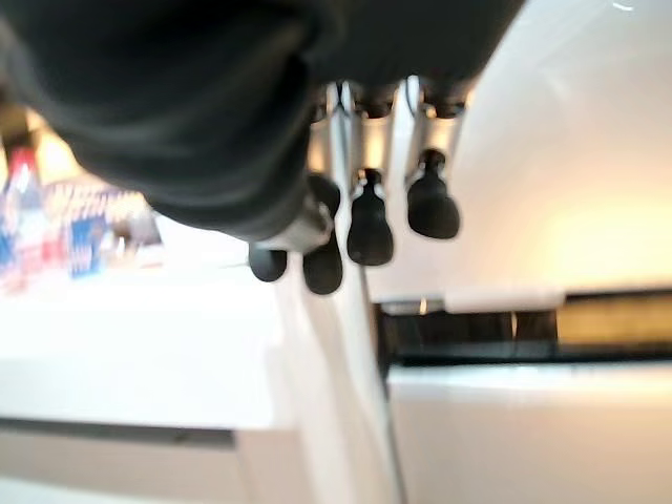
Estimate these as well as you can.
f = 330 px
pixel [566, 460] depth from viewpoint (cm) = 19.3
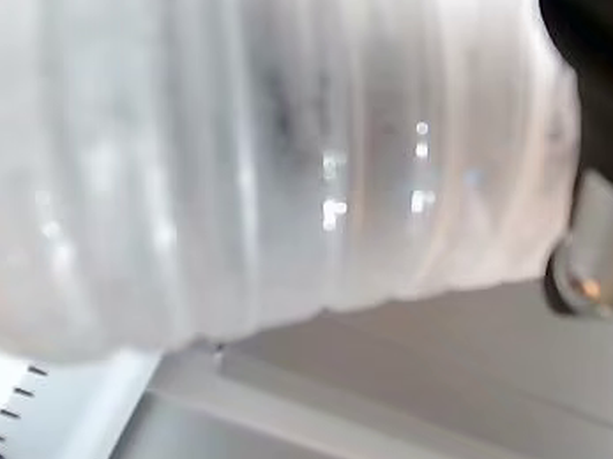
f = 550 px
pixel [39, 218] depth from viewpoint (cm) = 9.3
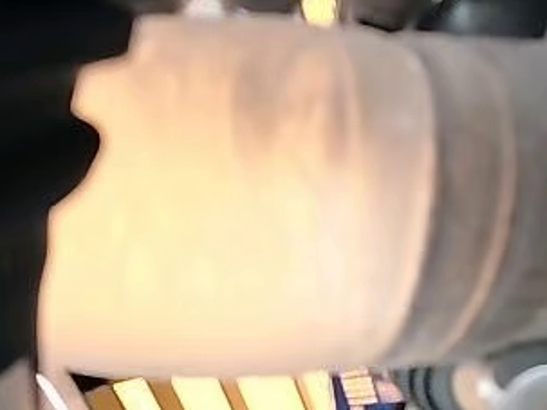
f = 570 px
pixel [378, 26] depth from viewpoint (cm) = 13.3
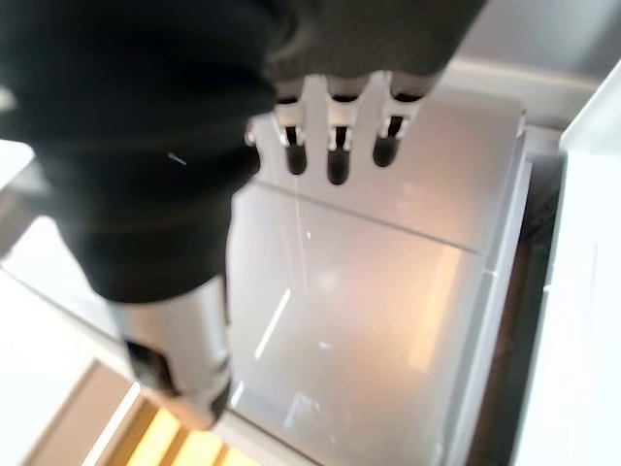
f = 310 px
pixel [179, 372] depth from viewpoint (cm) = 7.8
